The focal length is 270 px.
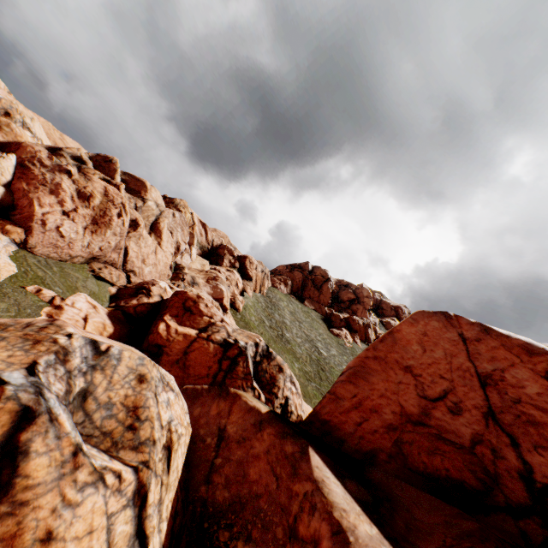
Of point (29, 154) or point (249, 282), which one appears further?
point (249, 282)

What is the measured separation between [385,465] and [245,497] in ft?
27.6

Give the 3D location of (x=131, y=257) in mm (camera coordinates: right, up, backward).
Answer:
(-10886, 1275, -20922)

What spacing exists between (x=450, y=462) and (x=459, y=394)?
3737 mm

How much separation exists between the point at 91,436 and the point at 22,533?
2122 mm

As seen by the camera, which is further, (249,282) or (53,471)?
(249,282)

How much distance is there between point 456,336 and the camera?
17688 mm

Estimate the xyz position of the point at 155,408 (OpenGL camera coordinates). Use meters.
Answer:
(-3.59, -4.08, -8.30)

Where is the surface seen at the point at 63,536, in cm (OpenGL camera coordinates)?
(-398, -497, -519)

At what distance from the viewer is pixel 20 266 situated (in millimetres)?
13586

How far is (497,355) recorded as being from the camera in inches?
653

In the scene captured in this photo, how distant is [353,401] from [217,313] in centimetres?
988

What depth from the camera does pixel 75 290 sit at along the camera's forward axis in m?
15.2

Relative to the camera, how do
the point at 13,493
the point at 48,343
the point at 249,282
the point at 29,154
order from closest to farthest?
1. the point at 13,493
2. the point at 48,343
3. the point at 29,154
4. the point at 249,282

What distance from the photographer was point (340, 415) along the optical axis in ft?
50.9

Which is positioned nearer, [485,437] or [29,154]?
[485,437]

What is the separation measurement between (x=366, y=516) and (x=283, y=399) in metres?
8.48

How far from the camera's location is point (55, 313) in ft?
43.1

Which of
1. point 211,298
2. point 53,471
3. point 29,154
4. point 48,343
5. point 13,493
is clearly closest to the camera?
point 13,493

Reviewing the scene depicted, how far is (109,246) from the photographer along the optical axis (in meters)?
18.2

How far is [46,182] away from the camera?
655 inches

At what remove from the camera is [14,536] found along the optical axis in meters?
4.72

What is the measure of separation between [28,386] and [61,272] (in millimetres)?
11830
